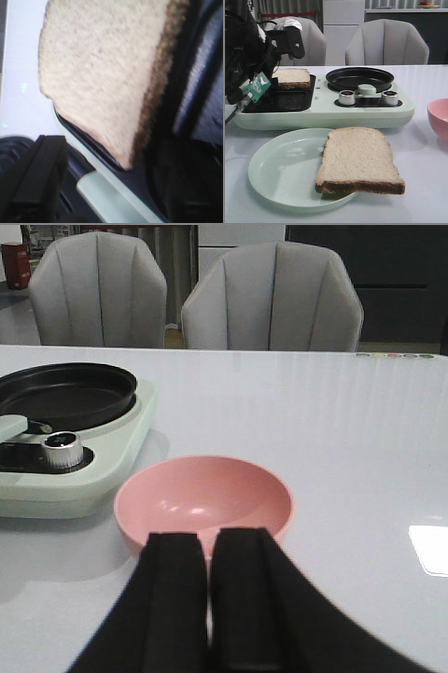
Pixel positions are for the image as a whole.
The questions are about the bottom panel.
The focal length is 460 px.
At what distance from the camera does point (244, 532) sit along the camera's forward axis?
0.108 meters

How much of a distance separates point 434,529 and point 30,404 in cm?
42.2

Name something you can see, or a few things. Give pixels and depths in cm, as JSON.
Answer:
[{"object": "pink bowl", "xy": [205, 499], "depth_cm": 39.7}]

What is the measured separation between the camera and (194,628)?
7.6 centimetres

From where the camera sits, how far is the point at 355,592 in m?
0.342

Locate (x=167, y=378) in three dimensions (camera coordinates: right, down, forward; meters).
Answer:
(-0.092, -0.115, 0.745)

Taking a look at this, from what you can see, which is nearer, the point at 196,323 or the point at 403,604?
the point at 403,604

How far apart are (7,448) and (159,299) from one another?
132.8cm

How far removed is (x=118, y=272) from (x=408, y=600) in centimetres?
161.4

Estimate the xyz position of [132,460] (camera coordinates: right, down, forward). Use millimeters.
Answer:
(-85, 10, 427)

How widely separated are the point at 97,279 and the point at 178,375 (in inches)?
44.66

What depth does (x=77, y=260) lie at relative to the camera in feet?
5.387

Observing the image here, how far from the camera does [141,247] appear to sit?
1657 millimetres

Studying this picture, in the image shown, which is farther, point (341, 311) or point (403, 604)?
point (341, 311)

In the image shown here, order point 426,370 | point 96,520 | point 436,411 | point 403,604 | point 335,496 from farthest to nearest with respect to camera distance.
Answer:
point 426,370 > point 436,411 > point 335,496 > point 96,520 > point 403,604

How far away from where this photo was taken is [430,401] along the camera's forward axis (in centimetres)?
66.3

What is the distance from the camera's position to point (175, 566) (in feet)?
0.303

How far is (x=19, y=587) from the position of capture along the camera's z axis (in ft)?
1.103
